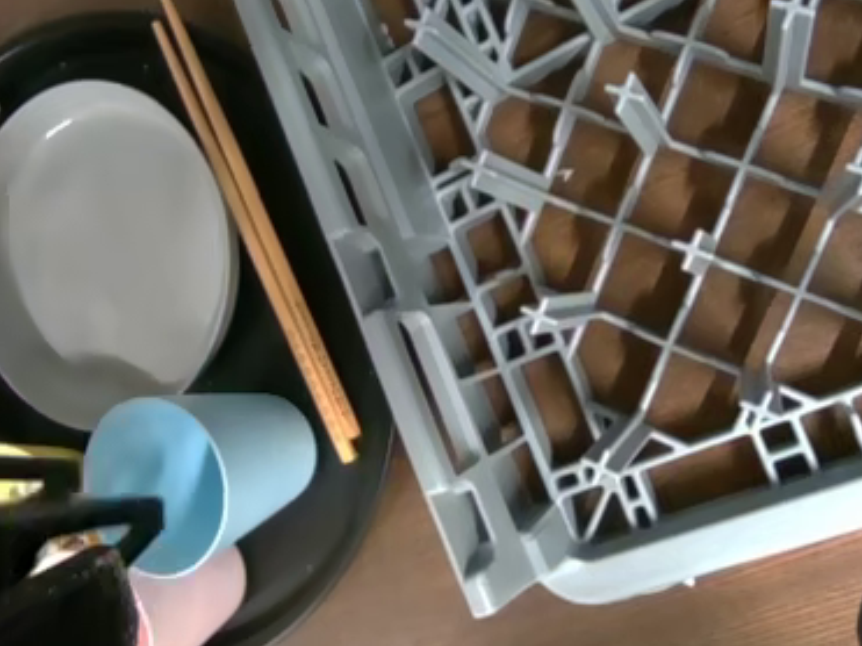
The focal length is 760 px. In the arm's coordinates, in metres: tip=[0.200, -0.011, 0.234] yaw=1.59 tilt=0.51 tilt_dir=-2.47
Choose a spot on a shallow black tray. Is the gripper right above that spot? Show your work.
Shallow black tray: at (91, 47)
Going straight down, the gripper lands at: (670, 381)
Offset right in the image ≈ -0.310 m
Offset up in the image ≈ 0.171 m
Image right, in the arm's axes = (cos(yaw), sin(yaw)) = (cos(1.59), sin(1.59)) = (-0.019, 1.000)
Image up, in the arm's axes = (-sin(yaw), cos(yaw)) = (-1.000, -0.019)
Move = offset right · image right + offset up · image up = -0.310 · (-0.019, 1.000) + 0.171 · (-1.000, -0.019) = (-0.165, -0.313) m
Target = tip + move = (0.200, -0.011) + (-0.165, -0.313) = (0.035, -0.324) m
Length of the move = √((-0.165)² + (-0.313)²) = 0.354 m
Lined up (within 0.02 m)? 0.354 ≥ 0.02, so no
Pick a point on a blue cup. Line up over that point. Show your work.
Blue cup: at (210, 451)
Going straight down, the gripper lands at: (670, 381)
Offset right in the image ≈ -0.175 m
Offset up in the image ≈ -0.028 m
Image right, in the arm's axes = (cos(yaw), sin(yaw)) = (cos(1.59), sin(1.59)) = (-0.019, 1.000)
Image up, in the arm's axes = (-sin(yaw), cos(yaw)) = (-1.000, -0.019)
Move = offset right · image right + offset up · image up = -0.175 · (-0.019, 1.000) + (-0.028) · (-1.000, -0.019) = (0.031, -0.174) m
Target = tip + move = (0.200, -0.011) + (0.031, -0.174) = (0.231, -0.185) m
Length of the move = √(0.031² + (-0.174)²) = 0.177 m
Already lined up (within 0.02 m)? 0.177 ≥ 0.02, so no
